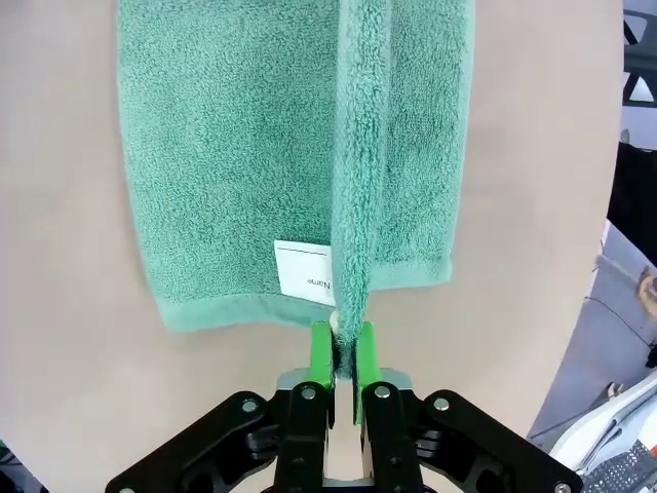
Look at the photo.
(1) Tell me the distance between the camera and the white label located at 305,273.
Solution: Depth: 20.8 centimeters.
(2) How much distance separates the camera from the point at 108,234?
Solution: It's 18.6 centimeters away.
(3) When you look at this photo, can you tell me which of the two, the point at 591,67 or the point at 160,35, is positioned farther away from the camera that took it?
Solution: I think the point at 591,67.
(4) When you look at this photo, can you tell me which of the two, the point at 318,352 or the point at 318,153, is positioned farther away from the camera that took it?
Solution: Farther: the point at 318,153
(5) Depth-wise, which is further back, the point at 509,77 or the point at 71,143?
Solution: The point at 509,77 is further away.
